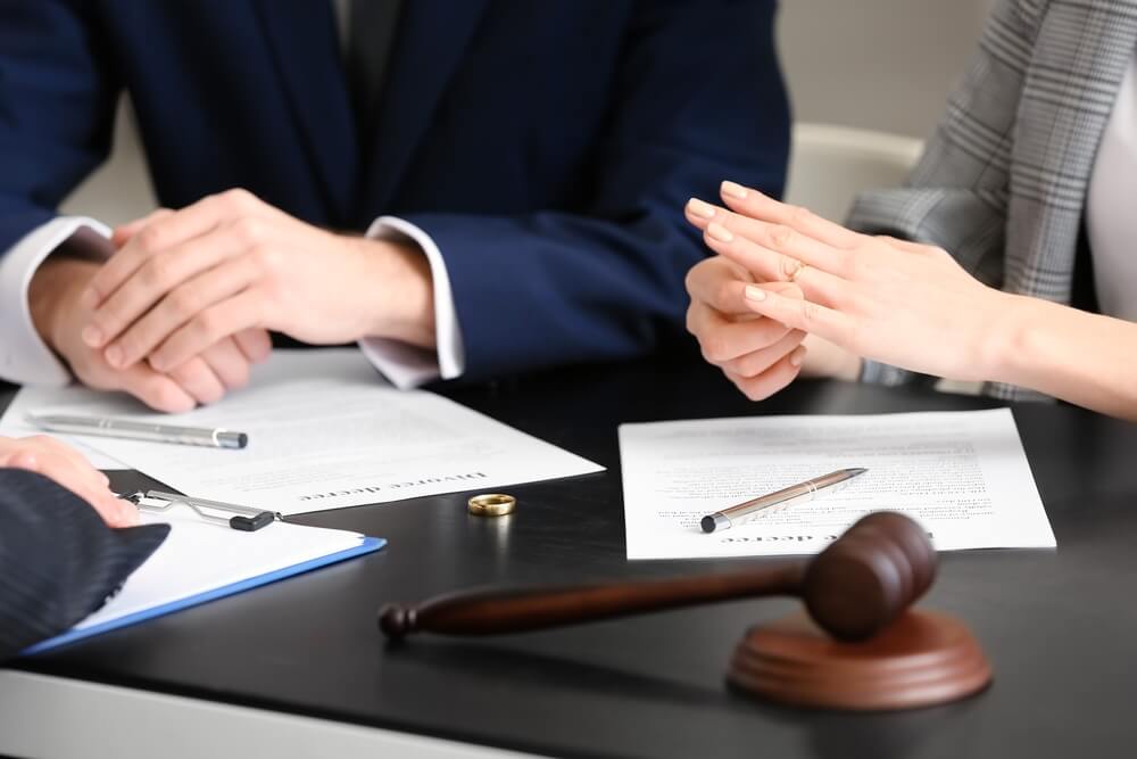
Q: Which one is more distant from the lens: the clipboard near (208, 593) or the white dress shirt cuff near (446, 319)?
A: The white dress shirt cuff
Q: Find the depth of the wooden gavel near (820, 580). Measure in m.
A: 0.82 metres
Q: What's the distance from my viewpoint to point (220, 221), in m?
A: 1.30 metres
